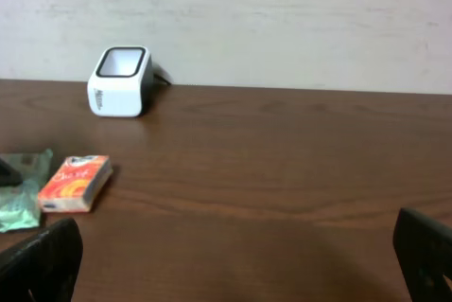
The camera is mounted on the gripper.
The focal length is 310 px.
Is the small green packet at 0,210 sitting left or right of the fingertips? Answer: left
find the forward offset of the small green packet at 0,210 from the fingertips along the gripper's pointing direction
(Unit: centimeters) Answer: about 16.9 cm
